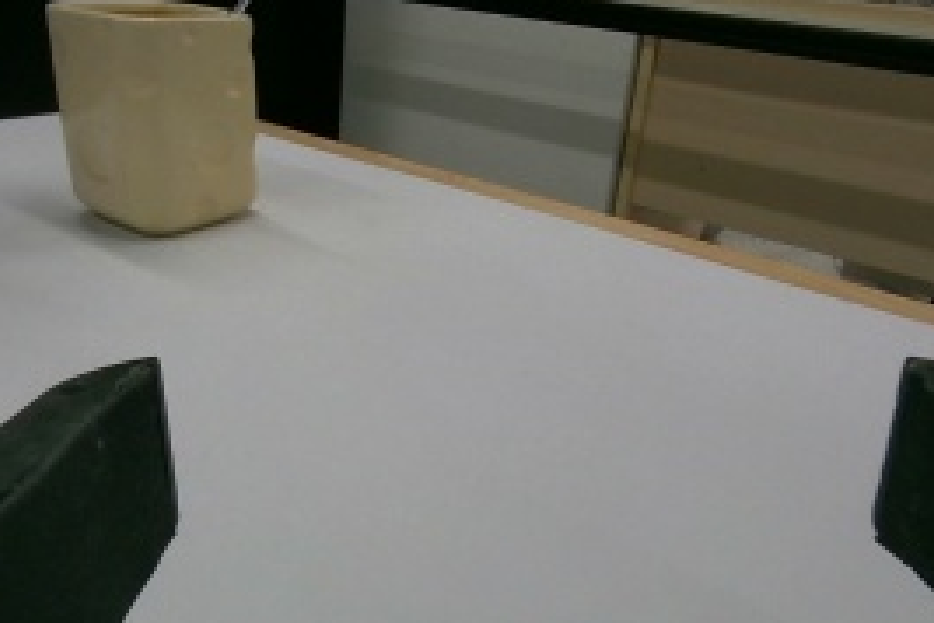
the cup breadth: 0.10 m.
